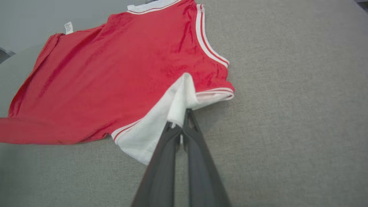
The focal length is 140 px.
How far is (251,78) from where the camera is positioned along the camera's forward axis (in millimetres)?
196

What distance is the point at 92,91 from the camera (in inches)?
9.80

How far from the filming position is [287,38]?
209mm

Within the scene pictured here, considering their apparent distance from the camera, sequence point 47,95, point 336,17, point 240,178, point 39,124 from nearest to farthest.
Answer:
point 240,178 → point 336,17 → point 39,124 → point 47,95

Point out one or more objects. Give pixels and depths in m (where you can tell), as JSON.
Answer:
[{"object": "sleeve cloth", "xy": [175, 109]}, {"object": "garment", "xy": [115, 74], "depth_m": 0.252}]

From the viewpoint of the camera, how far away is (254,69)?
0.200m

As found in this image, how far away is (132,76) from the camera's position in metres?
0.243

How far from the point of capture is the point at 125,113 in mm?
217

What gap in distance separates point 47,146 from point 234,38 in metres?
0.371

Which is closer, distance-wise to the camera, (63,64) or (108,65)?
(108,65)

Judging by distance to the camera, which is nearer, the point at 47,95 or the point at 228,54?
the point at 228,54

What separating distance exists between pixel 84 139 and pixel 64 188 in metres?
0.078

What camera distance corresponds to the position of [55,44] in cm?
33.0

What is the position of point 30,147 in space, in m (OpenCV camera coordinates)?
(-0.284, 0.086, 0.246)

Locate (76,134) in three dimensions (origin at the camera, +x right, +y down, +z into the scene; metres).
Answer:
(-0.175, 0.054, 0.223)

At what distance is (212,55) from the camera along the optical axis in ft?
0.727

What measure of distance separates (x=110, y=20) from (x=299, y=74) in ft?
1.232

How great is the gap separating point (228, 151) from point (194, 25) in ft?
0.722
